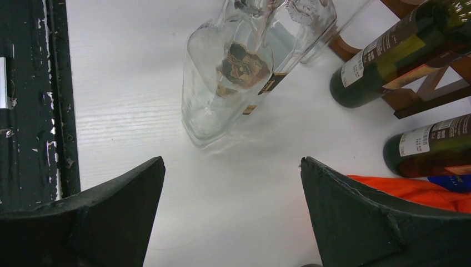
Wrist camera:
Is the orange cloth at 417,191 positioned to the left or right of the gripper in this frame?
right
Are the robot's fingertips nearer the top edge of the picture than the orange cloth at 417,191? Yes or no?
yes
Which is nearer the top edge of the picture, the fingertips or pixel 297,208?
the fingertips
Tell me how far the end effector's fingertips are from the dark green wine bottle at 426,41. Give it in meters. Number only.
0.260
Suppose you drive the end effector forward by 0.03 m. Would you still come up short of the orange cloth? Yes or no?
yes
